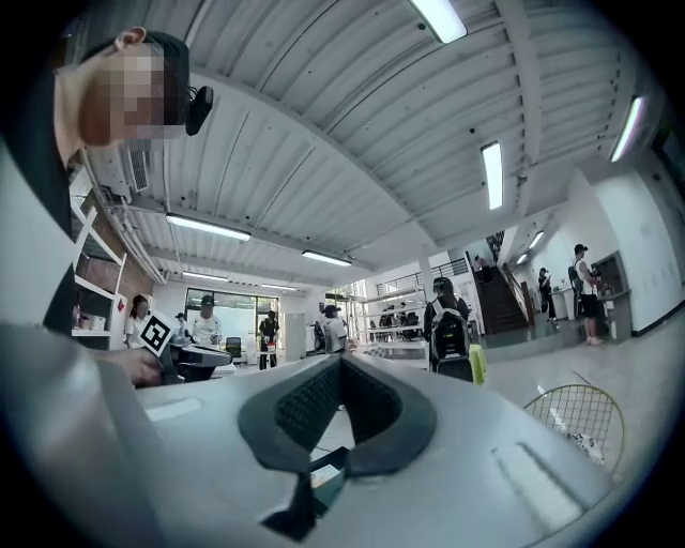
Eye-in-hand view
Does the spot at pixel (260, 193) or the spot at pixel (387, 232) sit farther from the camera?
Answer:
spot at pixel (387, 232)
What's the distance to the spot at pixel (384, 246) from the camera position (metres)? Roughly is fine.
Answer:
3.6
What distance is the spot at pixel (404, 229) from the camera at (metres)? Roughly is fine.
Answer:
3.0
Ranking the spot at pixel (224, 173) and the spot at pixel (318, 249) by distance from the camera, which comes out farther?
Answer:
spot at pixel (318, 249)
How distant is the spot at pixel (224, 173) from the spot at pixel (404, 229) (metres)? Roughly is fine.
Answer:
3.0
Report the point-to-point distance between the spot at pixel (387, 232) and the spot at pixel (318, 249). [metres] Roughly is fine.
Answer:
1.5
